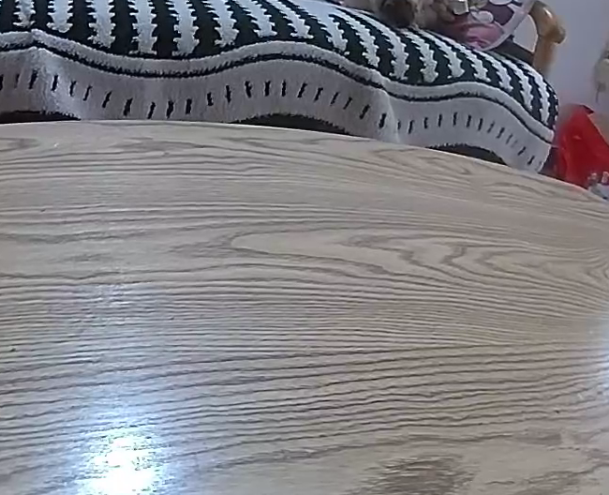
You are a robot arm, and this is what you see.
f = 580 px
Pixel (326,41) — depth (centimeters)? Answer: 92.6 centimeters
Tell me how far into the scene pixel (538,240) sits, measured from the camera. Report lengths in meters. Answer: 0.515 meters
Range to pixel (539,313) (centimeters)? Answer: 40.3 centimeters
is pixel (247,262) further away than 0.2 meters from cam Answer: yes
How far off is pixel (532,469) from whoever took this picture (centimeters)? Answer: 27.1 centimeters
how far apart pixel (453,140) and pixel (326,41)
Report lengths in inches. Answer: 12.6 inches
